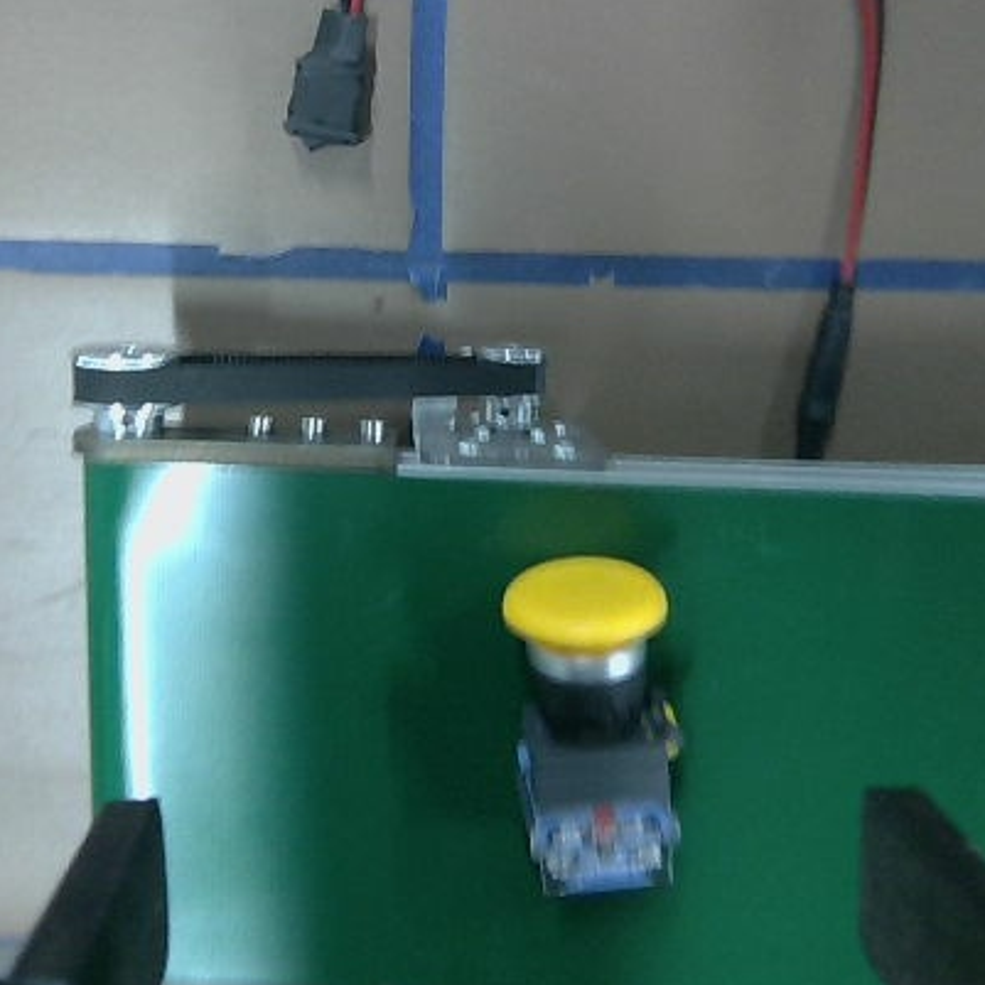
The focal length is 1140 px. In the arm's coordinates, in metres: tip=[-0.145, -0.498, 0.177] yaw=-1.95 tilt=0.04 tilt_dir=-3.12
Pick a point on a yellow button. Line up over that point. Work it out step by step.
Yellow button: pixel (573, 603)
Spot straight below the gripper: (460, 563)
Offset right in the image ≈ 0.027 m
Offset up in the image ≈ -0.008 m
Image right, in the arm's axes = (cos(yaw), sin(yaw)) = (cos(-1.95), sin(-1.95)) = (-0.370, -0.929)
Image up, in the arm's axes = (-sin(yaw), cos(yaw)) = (0.929, -0.370)
Move = offset right × image right + offset up × image up = 0.027 × (-0.370, -0.929) + (-0.008) × (0.929, -0.370) = (-0.017, -0.022) m
Target = tip + move = (-0.145, -0.498) + (-0.017, -0.022) = (-0.162, -0.520) m
Length of the move = √((-0.017)² + (-0.022)²) = 0.028 m
Lined up to begin with (within 0.02 m)? 0.028 ≥ 0.02, so no
